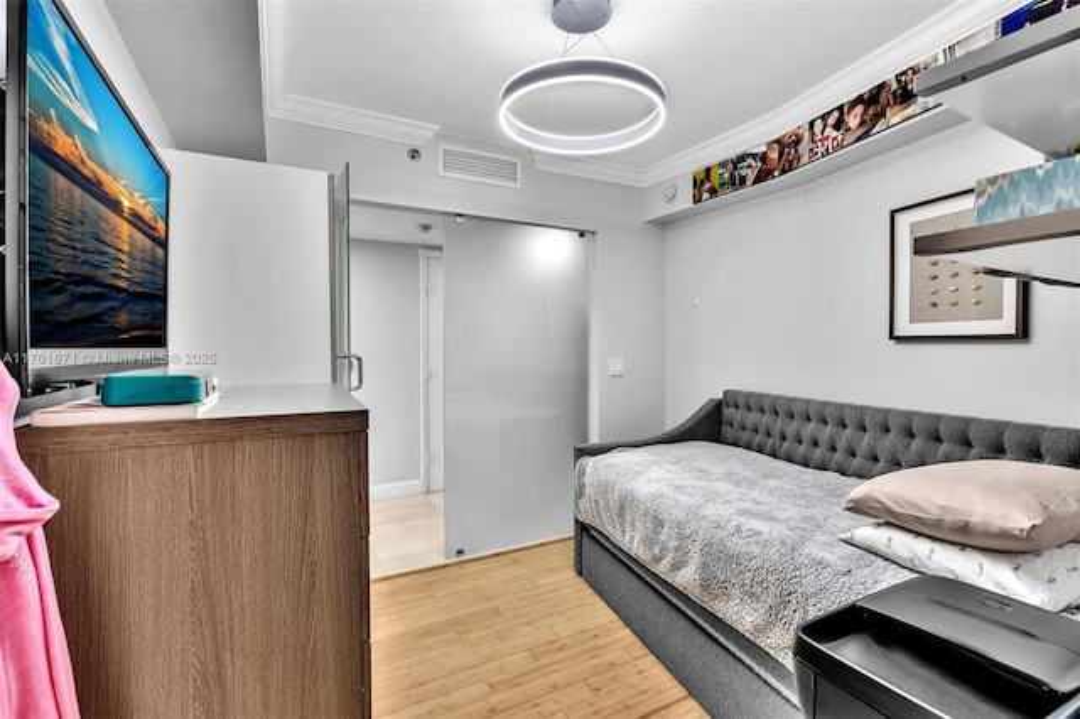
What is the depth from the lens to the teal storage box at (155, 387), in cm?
90.3
